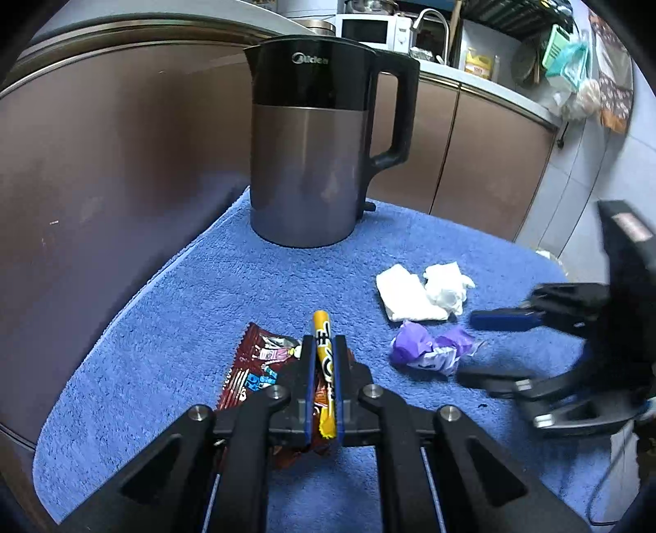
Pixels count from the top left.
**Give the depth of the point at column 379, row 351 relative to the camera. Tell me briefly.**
20.2 centimetres or so.

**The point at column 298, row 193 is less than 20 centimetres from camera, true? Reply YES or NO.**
NO.

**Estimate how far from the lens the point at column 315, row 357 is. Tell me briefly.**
Somewhere near 11.0 centimetres.

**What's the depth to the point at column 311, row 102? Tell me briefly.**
Roughly 19.7 centimetres.

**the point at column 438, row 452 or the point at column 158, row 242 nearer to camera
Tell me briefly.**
The point at column 438, row 452 is closest.

